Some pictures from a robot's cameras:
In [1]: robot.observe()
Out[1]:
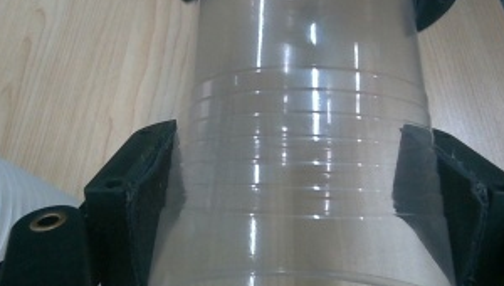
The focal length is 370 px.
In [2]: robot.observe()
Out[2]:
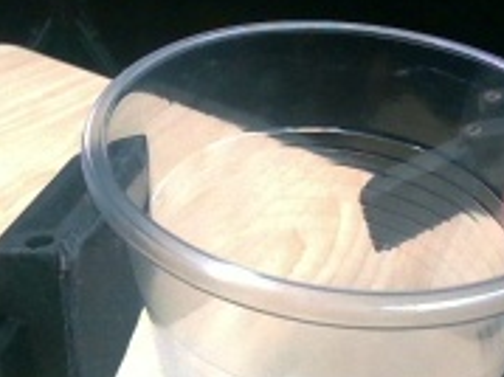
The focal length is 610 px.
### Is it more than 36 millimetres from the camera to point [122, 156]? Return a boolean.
true

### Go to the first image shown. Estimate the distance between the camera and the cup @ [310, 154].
approximately 69 millimetres

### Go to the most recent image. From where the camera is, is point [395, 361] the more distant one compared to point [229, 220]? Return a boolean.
false

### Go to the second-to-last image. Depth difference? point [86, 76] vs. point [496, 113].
approximately 69 millimetres

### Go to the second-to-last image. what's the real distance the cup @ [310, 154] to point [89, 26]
approximately 280 millimetres

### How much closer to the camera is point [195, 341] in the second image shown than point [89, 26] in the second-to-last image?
218 millimetres

